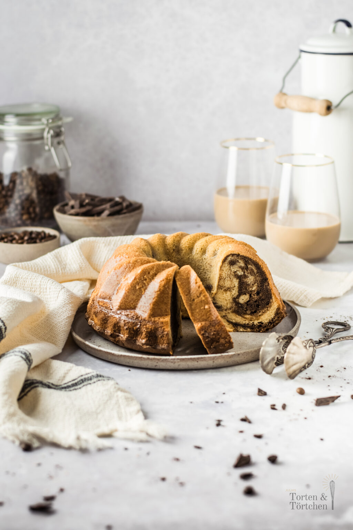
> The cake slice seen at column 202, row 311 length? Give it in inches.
Around 3.9 in.
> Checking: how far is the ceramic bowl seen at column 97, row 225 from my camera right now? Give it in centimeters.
Around 120.5 cm.
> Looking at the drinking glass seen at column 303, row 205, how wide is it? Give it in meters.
Around 0.097 m.
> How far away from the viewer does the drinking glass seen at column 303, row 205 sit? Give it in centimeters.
Around 118.6 cm.
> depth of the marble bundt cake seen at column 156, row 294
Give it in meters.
Around 0.892 m.
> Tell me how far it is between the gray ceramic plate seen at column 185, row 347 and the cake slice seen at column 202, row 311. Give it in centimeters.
Around 5.4 cm.
